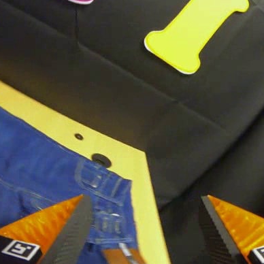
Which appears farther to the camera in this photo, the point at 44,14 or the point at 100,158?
the point at 100,158

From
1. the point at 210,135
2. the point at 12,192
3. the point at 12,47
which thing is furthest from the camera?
the point at 210,135

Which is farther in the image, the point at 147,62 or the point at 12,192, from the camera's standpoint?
the point at 147,62

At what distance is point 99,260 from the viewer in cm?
28.1

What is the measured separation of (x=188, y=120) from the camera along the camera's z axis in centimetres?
64.6

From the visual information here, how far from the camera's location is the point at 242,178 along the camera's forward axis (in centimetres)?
68.7

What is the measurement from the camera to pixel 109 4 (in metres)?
0.407

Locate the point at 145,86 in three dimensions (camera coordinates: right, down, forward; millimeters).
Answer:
(36, -135, 560)

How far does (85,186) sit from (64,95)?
281 mm

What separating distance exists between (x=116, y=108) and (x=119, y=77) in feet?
0.352

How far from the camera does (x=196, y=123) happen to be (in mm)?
658

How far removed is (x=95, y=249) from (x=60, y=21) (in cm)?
52.4

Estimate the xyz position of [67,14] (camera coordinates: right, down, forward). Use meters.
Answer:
(-0.153, -0.296, 0.412)

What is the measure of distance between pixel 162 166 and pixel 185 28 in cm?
53.1

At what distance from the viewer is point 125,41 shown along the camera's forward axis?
47.2cm

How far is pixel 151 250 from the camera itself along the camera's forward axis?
381 mm

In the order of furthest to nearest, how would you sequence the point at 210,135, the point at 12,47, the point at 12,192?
the point at 210,135
the point at 12,47
the point at 12,192

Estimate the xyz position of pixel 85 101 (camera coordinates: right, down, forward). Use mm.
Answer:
(-126, -92, 581)

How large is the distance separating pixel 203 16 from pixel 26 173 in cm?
55.8

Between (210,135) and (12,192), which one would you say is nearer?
(12,192)

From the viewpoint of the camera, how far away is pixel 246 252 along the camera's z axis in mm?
74

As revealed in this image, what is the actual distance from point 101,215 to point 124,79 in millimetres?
369

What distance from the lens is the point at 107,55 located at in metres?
0.492
